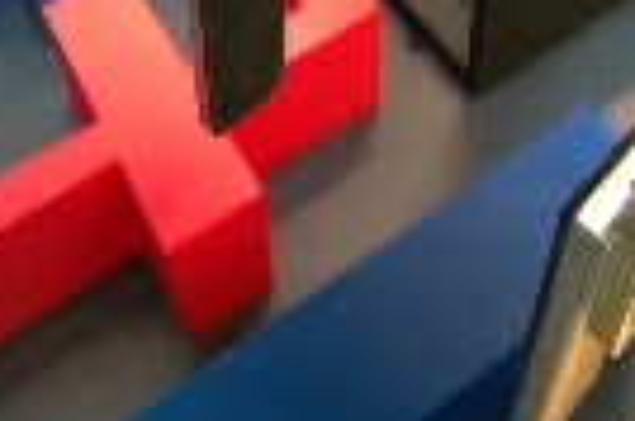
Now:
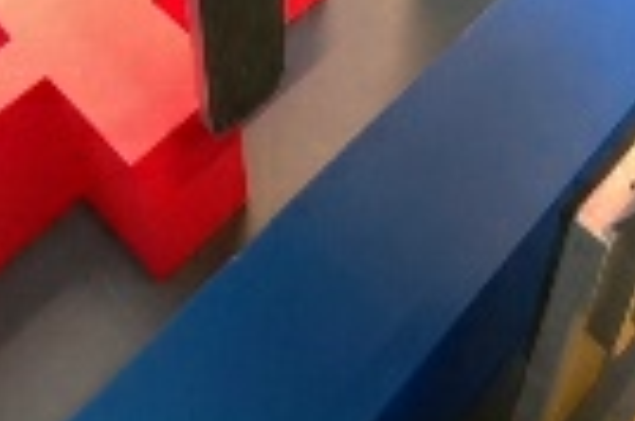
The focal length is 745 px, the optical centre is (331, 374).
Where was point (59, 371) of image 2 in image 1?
[99, 395]
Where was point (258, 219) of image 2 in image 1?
[279, 304]
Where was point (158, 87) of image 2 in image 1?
[202, 187]
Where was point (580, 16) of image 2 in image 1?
[558, 198]
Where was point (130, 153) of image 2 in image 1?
[169, 240]
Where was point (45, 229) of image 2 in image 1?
[109, 272]
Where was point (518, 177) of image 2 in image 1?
[466, 336]
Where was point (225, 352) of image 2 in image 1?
out of view
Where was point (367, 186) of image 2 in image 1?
[340, 316]
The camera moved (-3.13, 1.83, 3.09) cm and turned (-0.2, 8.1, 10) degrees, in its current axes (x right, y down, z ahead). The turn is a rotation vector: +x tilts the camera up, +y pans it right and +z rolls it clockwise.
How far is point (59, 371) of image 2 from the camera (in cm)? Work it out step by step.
In image 1: (99, 395)
Lens distortion: small
With the camera's turn undone = (99, 395) rotated by (0.2, -8.1, -10) degrees = (-15, 445)
Parallax in x = -15 − 59 = -74 px
Pixels from centre = -15 − 331 = -346 px
Depth = (focal length × move right − pixels from centre × move ahead) / parallax = (745 × (-3.13) − (-346) × 3.09) / (-74) = (-2331.85 − (-1069.14)) / (-74) = -1262.71 / (-74) = 17.1 cm
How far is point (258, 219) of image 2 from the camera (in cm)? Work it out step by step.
In image 1: (279, 304)
Lens distortion: small, but non-square pixels can throw off triangulation
Depth by eye ≈ 19.0 cm
